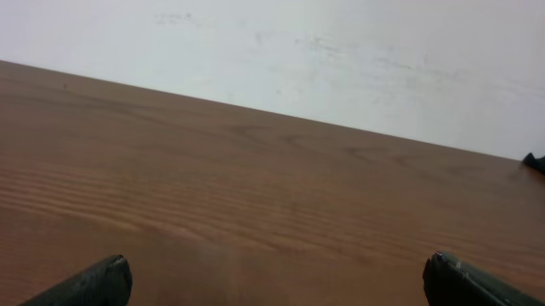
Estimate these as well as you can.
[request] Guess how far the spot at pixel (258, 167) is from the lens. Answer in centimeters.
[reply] 44.7 cm
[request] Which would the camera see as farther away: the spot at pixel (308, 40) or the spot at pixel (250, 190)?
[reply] the spot at pixel (308, 40)
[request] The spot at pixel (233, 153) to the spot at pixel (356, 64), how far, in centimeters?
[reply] 28.8 cm
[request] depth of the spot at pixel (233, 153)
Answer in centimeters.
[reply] 46.4 cm
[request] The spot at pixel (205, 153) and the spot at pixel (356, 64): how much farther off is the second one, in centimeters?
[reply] 12.1 cm
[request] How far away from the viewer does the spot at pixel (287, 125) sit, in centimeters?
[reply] 58.7 cm
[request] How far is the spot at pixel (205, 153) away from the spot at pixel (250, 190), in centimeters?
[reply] 9.9 cm
